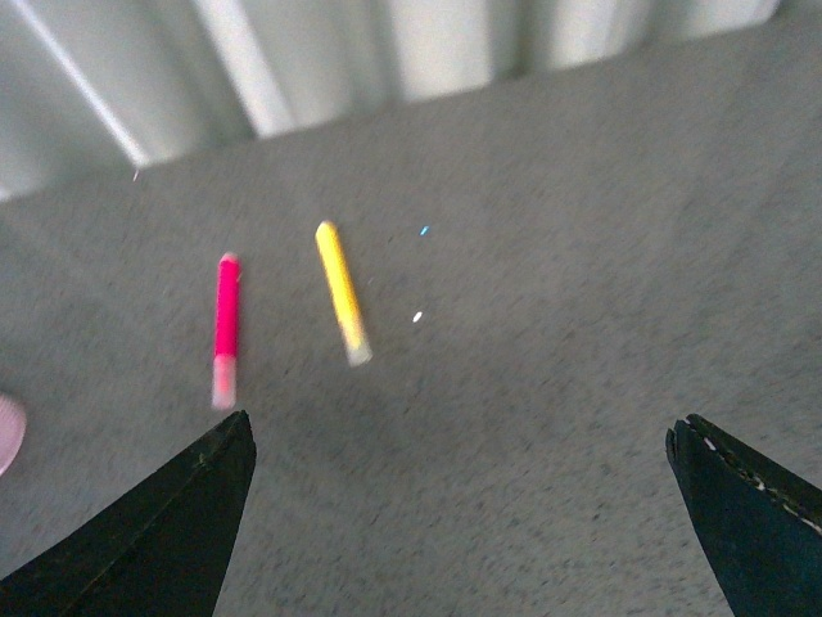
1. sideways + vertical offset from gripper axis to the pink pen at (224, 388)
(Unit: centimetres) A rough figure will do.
14 cm left and 16 cm down.
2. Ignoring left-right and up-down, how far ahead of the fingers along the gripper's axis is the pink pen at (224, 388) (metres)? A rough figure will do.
0.21 m.
